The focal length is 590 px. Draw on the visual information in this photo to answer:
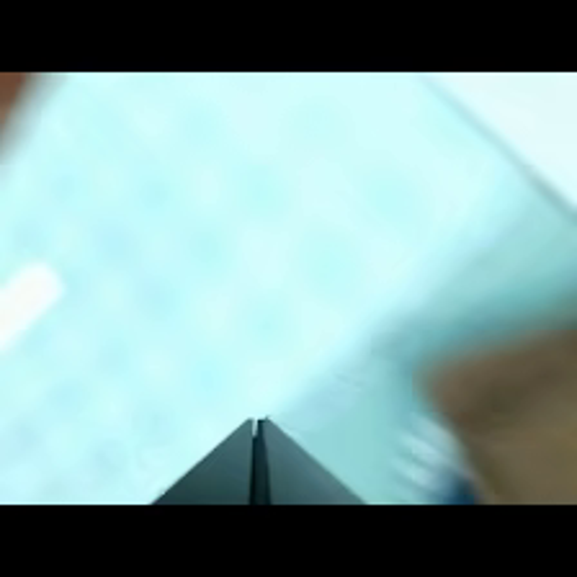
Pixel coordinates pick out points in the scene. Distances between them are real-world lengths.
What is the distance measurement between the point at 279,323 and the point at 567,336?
22.4 centimetres

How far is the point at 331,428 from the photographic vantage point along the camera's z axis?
1.633ft

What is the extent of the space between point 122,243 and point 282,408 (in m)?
0.23

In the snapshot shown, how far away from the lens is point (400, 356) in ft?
1.56

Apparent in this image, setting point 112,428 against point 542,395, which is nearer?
point 542,395

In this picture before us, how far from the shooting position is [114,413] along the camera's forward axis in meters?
0.59

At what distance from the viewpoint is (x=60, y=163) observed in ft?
2.06

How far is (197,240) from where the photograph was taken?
55.5 centimetres

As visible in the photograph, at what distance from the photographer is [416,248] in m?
0.47

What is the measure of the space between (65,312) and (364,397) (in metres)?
0.33

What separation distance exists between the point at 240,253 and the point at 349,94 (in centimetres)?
16.5

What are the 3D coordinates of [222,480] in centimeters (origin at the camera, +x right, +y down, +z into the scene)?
(-0.7, 3.9, 14.4)

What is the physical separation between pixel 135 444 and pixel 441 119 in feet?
1.32

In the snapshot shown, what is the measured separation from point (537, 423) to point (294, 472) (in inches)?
13.66

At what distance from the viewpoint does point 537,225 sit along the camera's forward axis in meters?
0.44

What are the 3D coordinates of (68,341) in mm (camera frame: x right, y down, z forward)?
(-191, 22, 619)

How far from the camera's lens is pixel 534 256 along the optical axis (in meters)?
0.44

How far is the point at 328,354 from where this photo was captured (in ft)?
1.65

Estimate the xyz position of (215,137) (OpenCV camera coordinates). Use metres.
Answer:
(-0.033, -0.168, 0.543)
